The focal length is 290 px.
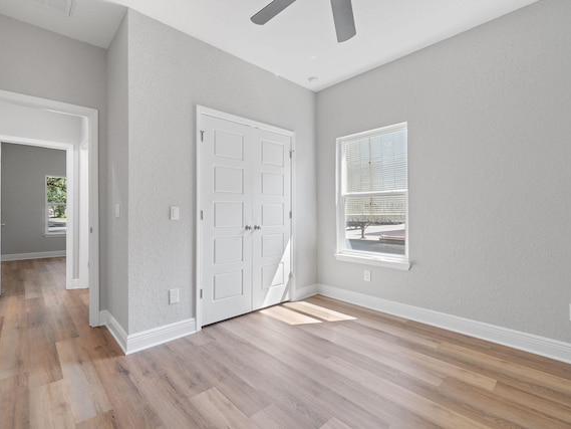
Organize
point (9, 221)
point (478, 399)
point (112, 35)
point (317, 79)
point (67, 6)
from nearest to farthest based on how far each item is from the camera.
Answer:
point (478, 399) → point (67, 6) → point (112, 35) → point (317, 79) → point (9, 221)

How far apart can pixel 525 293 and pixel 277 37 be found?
3129mm

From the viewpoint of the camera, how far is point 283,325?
2963 millimetres

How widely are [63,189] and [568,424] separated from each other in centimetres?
971

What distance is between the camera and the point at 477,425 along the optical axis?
5.29ft

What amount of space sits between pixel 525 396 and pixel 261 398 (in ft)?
5.37

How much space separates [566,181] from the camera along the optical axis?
231 cm

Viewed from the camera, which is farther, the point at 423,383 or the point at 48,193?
the point at 48,193

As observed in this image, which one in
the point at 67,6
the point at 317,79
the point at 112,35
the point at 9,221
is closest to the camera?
the point at 67,6

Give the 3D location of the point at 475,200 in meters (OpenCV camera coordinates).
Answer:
(1.72, -0.13, 2.73)

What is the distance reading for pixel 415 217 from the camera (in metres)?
3.13

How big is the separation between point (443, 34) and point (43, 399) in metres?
4.23

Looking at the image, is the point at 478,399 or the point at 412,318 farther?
the point at 412,318

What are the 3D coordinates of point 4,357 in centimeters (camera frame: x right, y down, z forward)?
(-220, 111, 217)

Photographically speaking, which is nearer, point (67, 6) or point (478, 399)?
point (478, 399)

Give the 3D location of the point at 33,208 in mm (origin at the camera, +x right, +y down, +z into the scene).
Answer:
(-6324, -152, 6992)

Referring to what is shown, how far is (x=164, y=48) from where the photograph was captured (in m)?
2.54

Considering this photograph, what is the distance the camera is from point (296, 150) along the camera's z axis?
378 cm

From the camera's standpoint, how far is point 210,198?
2.87m

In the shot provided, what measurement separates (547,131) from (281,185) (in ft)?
8.02

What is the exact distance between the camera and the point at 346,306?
3.52m

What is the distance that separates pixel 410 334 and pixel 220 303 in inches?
73.3

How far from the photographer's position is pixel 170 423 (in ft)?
5.09
